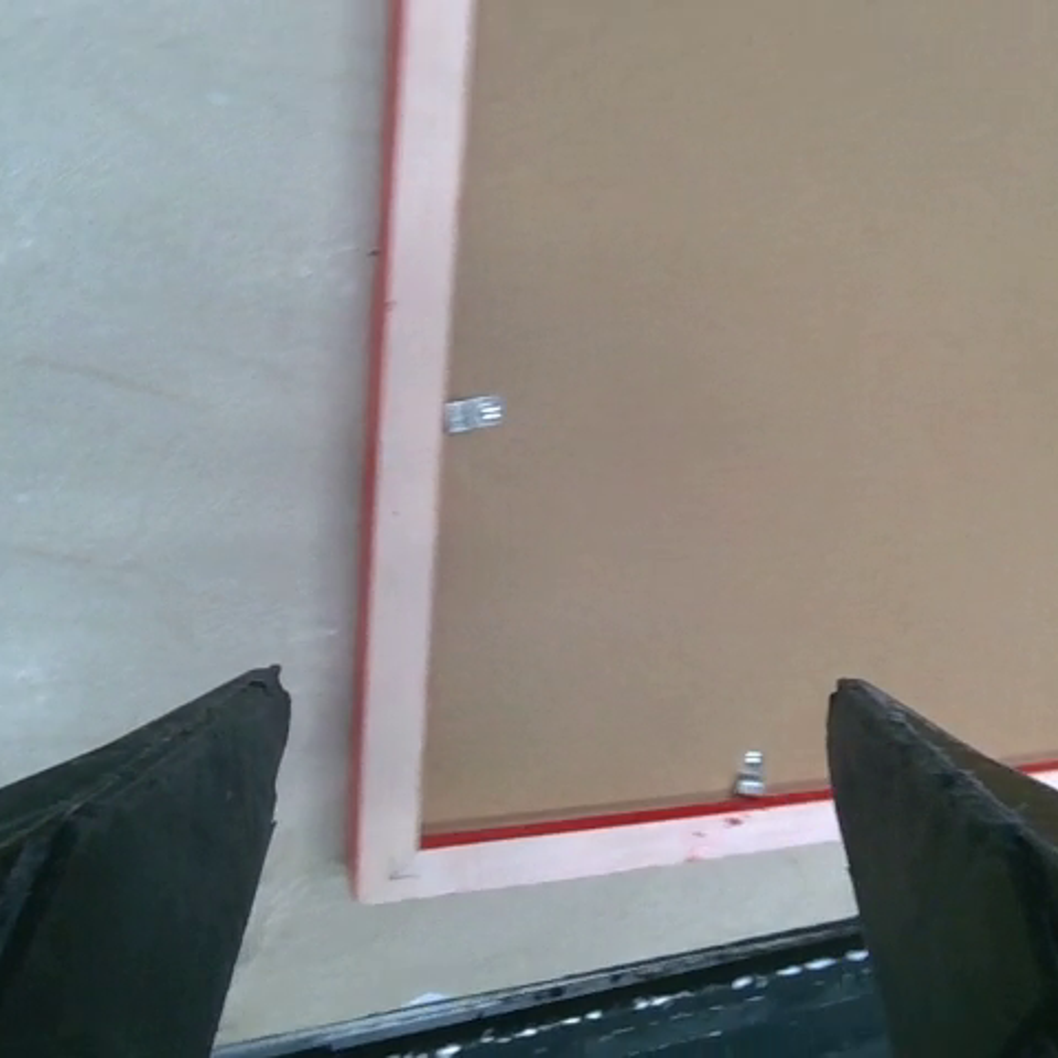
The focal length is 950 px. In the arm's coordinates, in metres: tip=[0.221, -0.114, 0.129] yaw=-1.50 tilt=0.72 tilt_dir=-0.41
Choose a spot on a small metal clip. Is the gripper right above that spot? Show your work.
Small metal clip: pixel (748, 787)
Spot straight below the gripper: (412, 539)
Error right in the picture ≈ 0.109 m
Error up in the picture ≈ -0.094 m
Picture right, in the arm's axes = (cos(yaw), sin(yaw)) = (cos(-1.50), sin(-1.50)) = (0.071, -0.997)
Picture up, in the arm's axes = (-sin(yaw), cos(yaw)) = (0.997, 0.071)
Move = error right × picture right + error up × picture up = 0.109 × (0.071, -0.997) + (-0.094) × (0.997, 0.071) = (-0.086, -0.115) m
Target = tip + move = (0.221, -0.114) + (-0.086, -0.115) = (0.135, -0.229) m
Length of the move = √((-0.086)² + (-0.115)²) = 0.144 m
Lined up (within 0.02 m)? 0.144 ≥ 0.02, so no
